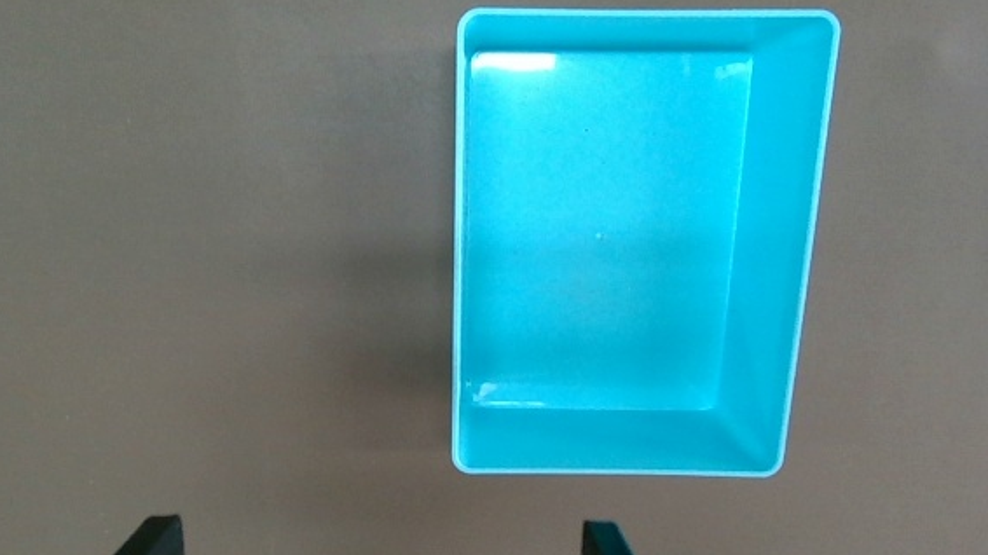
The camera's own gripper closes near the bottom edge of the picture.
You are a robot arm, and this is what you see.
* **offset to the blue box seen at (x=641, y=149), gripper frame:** Right: 0.178 metres, up: 0.129 metres, forward: 0.384 metres
